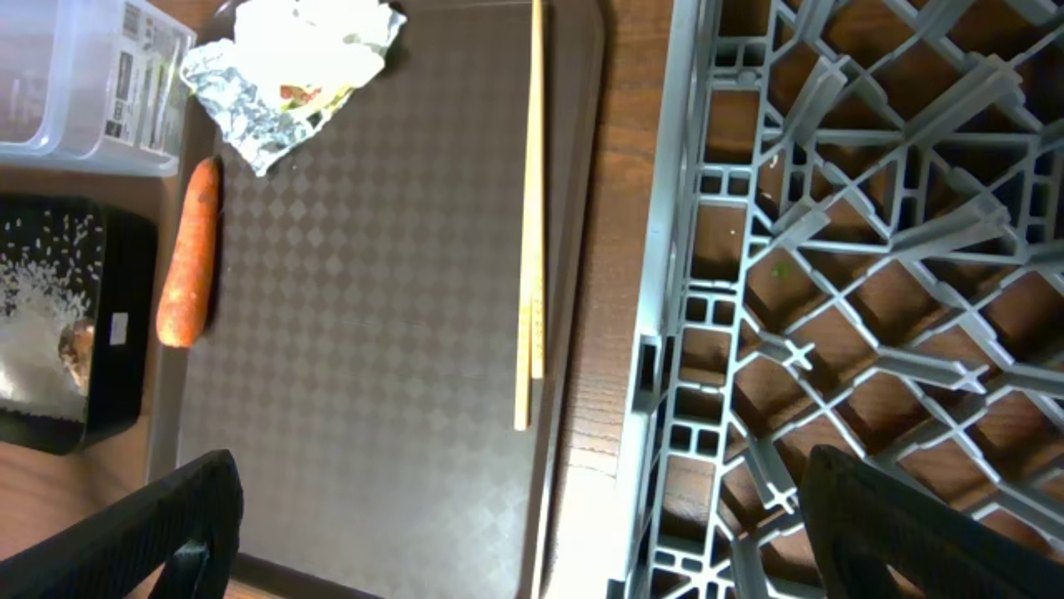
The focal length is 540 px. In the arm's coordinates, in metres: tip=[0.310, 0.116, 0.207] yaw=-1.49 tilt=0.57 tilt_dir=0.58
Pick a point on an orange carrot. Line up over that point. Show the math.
Orange carrot: pixel (187, 290)
Where the gripper would land: (618, 407)
Gap right in the image ≈ -0.305 m
Gap up in the image ≈ 0.055 m
Image right, in the arm's axes = (cos(yaw), sin(yaw)) = (cos(-1.49), sin(-1.49)) = (0.081, -0.997)
Image up, in the arm's axes = (-sin(yaw), cos(yaw)) = (0.997, 0.081)
Move = gap right × image right + gap up × image up = -0.305 × (0.081, -0.997) + 0.055 × (0.997, 0.081) = (0.030, 0.309) m
Goal = tip + move = (0.310, 0.116) + (0.030, 0.309) = (0.340, 0.425) m
Length of the move = √(0.030² + 0.309²) = 0.310 m
Lined up before moving (within 0.02 m)? 0.310 ≥ 0.02, so no
